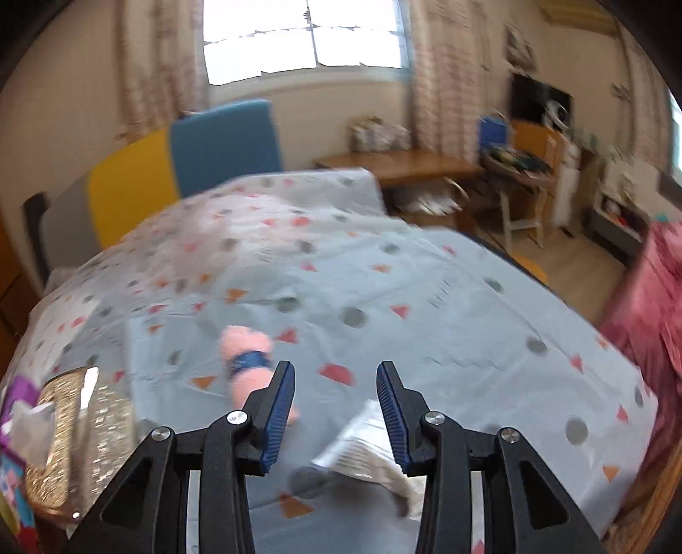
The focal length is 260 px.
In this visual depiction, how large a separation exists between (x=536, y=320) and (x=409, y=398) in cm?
30.2

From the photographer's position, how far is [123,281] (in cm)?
51.5

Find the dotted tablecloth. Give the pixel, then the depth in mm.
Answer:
(426, 298), 333 mm

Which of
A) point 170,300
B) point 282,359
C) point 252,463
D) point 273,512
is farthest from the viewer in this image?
point 170,300

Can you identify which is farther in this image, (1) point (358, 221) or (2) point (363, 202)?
(2) point (363, 202)

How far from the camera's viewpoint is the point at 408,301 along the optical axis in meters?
0.34

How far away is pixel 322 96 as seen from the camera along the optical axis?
3.116 feet

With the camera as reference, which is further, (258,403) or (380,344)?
(380,344)

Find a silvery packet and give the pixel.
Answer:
[367, 443]

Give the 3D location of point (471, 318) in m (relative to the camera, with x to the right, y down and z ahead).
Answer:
(0.170, 0.026, 0.296)

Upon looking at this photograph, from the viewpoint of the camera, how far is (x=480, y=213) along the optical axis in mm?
1494

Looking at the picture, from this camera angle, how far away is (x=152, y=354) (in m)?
0.30

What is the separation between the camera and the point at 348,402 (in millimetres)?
238

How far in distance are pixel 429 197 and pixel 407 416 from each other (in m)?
0.90

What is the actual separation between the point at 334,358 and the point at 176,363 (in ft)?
0.68

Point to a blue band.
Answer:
(247,362)

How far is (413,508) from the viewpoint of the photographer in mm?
149

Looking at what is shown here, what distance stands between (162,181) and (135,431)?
82.0cm

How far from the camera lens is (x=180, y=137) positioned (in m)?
0.65

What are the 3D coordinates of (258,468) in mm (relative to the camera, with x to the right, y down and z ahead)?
(-22, 50, 62)
